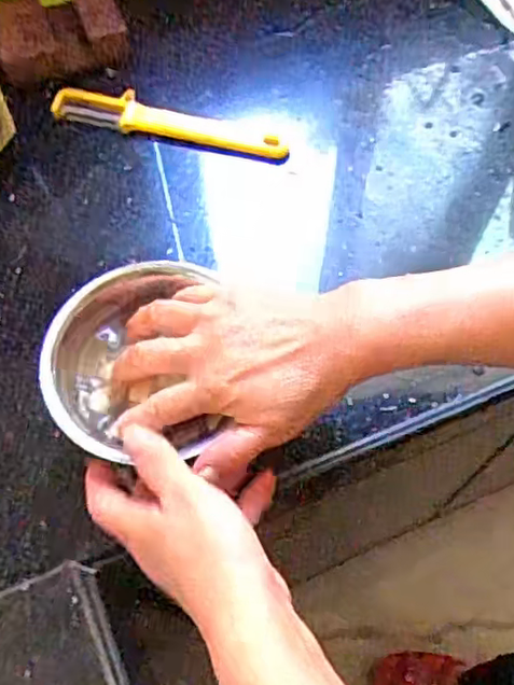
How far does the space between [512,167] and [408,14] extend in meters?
0.174

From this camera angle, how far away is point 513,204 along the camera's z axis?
1.652 feet

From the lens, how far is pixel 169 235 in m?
0.506

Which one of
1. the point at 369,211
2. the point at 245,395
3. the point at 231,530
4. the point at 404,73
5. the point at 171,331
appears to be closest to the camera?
the point at 231,530

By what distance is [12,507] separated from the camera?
1.395 ft

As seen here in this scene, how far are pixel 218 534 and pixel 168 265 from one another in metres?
0.177

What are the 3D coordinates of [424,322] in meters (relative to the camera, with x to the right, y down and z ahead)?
(0.087, -0.009, 0.342)

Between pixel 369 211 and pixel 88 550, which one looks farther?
pixel 369 211

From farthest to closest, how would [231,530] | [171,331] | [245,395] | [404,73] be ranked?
[404,73], [171,331], [245,395], [231,530]

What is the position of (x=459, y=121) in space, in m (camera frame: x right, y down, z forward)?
(0.162, -0.174, 0.536)

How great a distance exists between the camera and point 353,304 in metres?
0.361

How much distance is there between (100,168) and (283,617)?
0.379 m

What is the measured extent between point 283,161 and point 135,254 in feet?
0.443

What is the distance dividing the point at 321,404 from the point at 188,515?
93 millimetres

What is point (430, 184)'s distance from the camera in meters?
0.516

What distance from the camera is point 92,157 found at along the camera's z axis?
0.547 meters

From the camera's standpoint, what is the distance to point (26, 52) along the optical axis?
0.577 meters

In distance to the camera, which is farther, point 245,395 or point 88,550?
point 88,550

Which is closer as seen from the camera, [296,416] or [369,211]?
[296,416]

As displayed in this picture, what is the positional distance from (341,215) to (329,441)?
174mm

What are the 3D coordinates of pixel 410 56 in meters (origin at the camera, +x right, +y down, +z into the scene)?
(0.129, -0.234, 0.566)

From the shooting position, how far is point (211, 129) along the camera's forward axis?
1.734 ft

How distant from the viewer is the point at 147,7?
66.6 cm
